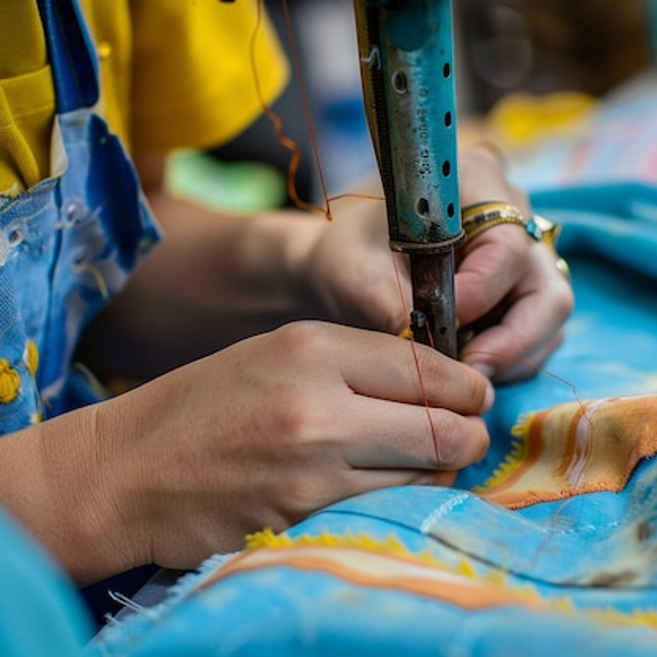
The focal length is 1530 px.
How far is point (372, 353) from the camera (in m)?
0.454
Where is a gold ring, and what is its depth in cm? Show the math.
Pixel: (489, 218)
Endpoints: (462, 222), (522, 213)
Size in the image = sqrt((522 - 462)^2 + (222 - 213)^2) = 61 px
Actual size: about 2.1 cm
Distance from the camera = focal length * actual size / size in the image = 1530 * 2.1 / 61 = 52.7 cm
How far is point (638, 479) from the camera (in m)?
0.439
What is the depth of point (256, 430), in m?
0.437
